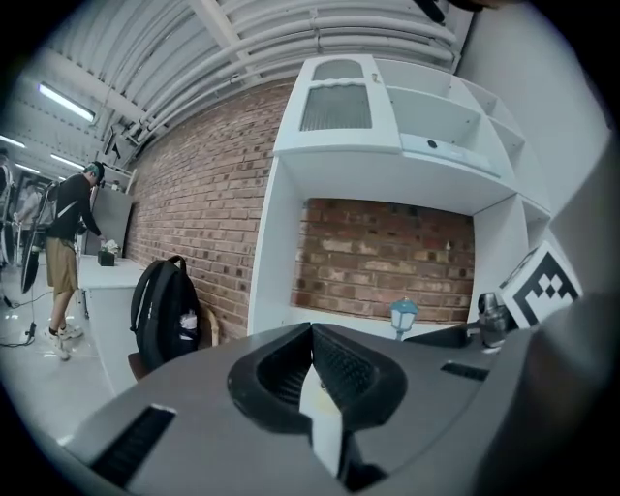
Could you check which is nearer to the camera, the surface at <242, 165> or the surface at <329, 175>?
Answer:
the surface at <329, 175>
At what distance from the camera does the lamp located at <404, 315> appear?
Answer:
30.6 centimetres
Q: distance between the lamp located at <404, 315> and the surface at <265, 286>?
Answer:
34.8 centimetres
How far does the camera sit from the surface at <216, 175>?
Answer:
80.5 centimetres
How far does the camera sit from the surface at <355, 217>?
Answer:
58.5 centimetres
